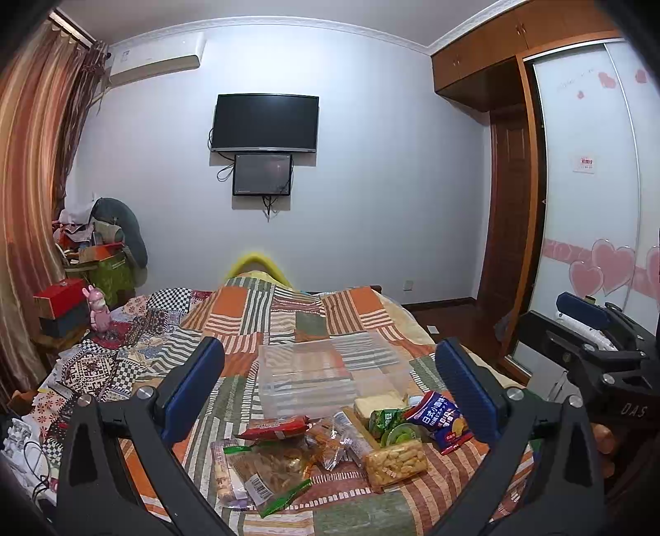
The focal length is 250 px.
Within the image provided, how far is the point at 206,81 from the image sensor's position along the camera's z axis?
52.33 inches

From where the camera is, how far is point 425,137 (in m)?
1.85

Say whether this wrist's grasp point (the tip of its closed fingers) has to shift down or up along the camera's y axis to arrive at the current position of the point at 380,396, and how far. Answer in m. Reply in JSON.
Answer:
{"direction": "down", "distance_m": 0.177}

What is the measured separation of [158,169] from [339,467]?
6.440 ft

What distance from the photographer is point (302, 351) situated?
0.59 meters

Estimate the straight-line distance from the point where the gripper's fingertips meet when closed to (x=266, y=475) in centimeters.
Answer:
24.6

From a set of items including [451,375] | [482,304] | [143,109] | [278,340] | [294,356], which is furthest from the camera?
[482,304]

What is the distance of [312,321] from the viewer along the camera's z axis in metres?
0.83

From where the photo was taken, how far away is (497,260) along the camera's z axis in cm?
203.1

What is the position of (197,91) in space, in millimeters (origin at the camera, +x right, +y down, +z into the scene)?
(-976, -1286, 1340)

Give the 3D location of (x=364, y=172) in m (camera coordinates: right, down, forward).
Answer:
(0.250, -0.712, 1.806)

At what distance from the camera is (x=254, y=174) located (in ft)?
5.10

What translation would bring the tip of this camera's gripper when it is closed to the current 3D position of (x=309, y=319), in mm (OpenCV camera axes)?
(-69, 143, 708)

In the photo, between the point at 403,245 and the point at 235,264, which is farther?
the point at 403,245

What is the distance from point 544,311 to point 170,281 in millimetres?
2476

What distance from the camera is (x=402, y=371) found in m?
0.49

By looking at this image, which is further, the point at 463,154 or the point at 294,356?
the point at 463,154

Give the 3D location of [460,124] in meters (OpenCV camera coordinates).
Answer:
(1.220, -1.341, 1.892)

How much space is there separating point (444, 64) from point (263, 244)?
2.18m

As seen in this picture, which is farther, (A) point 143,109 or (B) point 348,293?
(A) point 143,109

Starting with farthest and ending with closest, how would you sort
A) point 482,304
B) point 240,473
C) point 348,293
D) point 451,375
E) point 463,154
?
point 482,304
point 463,154
point 348,293
point 240,473
point 451,375

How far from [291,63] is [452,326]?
2485 millimetres

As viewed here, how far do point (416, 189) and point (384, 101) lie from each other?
78.5 cm

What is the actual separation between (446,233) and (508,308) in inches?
36.08

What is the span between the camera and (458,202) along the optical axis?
207.7cm

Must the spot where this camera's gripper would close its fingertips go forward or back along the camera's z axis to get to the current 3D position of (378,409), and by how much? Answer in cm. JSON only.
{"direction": "forward", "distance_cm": 21.1}

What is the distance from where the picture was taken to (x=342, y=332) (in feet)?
2.67
